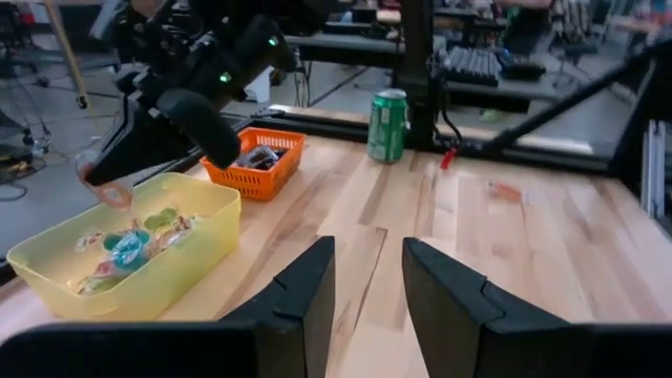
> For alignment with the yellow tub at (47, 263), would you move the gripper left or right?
left
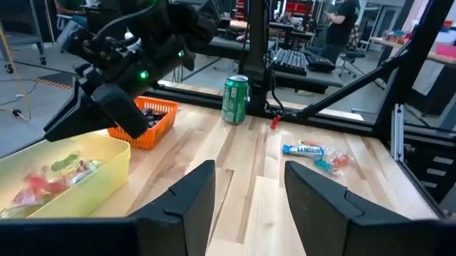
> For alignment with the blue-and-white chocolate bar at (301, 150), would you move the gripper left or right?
right
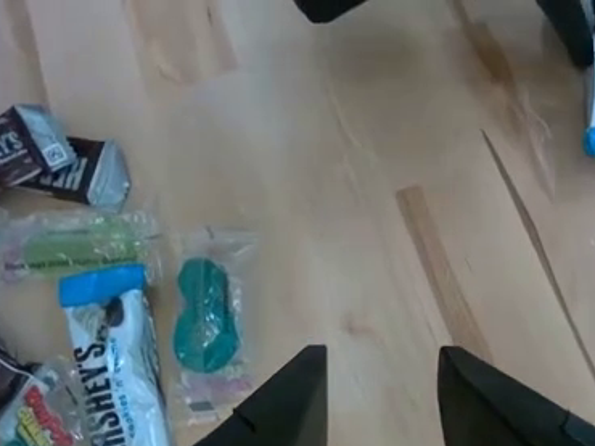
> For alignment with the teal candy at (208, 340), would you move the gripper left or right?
left
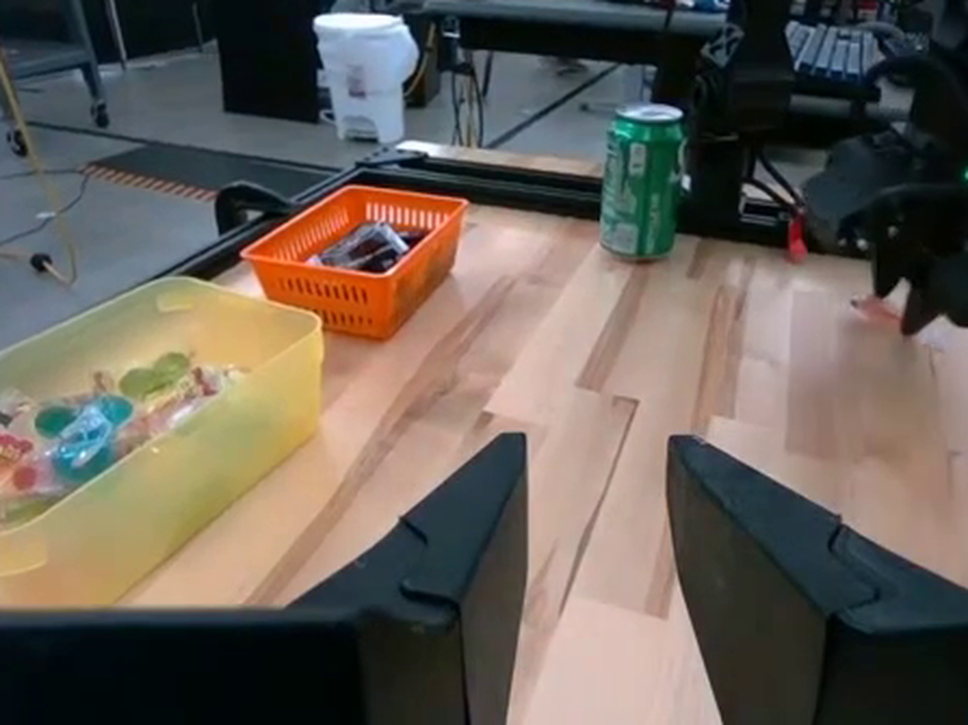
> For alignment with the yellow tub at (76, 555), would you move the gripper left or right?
left
